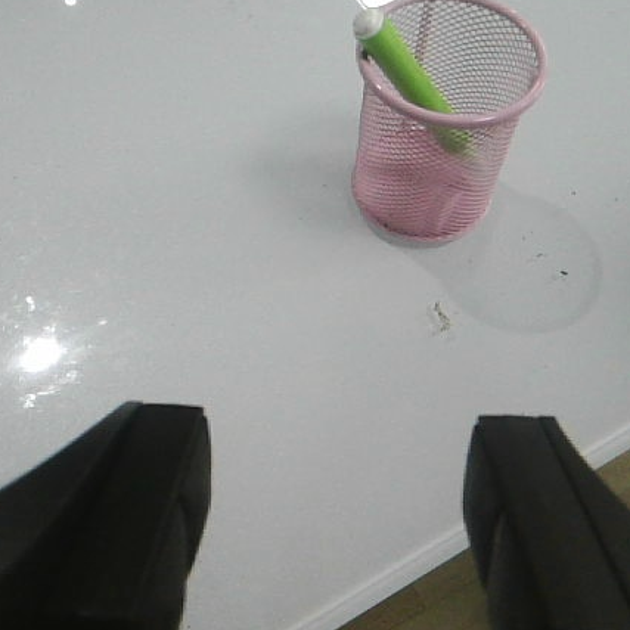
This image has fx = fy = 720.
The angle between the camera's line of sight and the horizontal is 61°.
